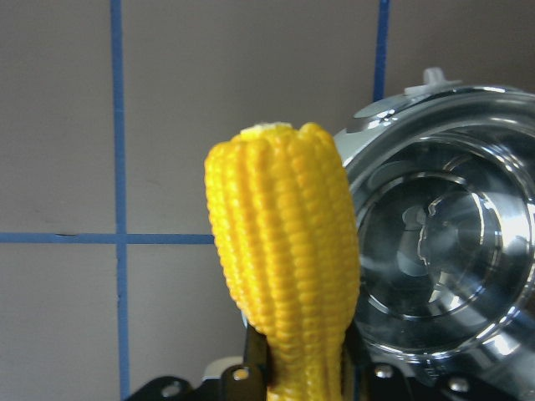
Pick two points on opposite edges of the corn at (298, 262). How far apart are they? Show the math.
Actual span ≈ 4.7 cm
Edges: (226, 278), (357, 249)
Apparent span = √((357 − 226)² + (278 − 249)²) = 134 px
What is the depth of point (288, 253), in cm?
12.4
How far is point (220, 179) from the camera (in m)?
0.12
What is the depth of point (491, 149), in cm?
29.8
